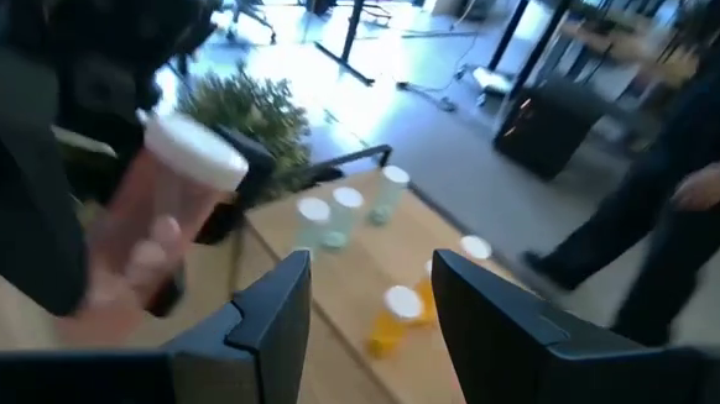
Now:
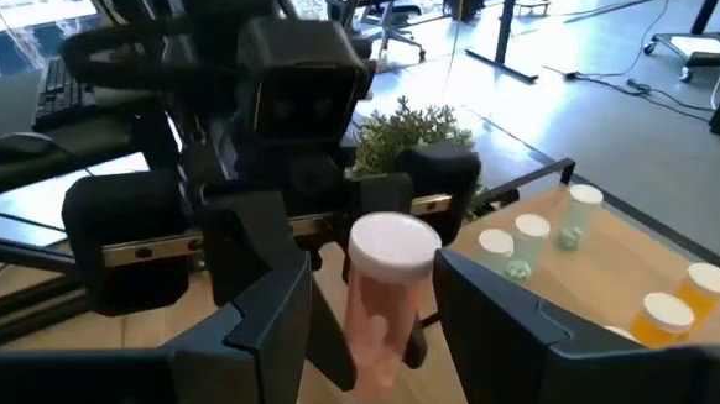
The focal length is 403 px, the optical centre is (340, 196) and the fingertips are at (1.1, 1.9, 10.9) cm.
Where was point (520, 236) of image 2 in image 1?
[336, 206]
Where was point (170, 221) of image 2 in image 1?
out of view
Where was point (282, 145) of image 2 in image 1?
[73, 39]
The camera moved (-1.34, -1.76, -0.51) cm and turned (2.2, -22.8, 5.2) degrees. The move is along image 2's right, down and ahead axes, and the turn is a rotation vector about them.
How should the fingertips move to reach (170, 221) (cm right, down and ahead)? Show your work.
Match in image 1: out of view, so can't triangulate
Estimated depth ~ 16.1 cm
Right of the camera = (x - centre x) * depth / focal length = (170 - 340) * 16.1 / 403 = -6.8 cm
Down from the camera = (y - centre y) * depth / focal length = (221 - 196) * 16.1 / 403 = 1.0 cm
Offset = (right, down, depth) - fingertips = (-6.8, 1.0, 16.1) - (1.1, 1.9, 10.9) = (-7.9, -0.9, 5.2) cm
Between the fingers? no
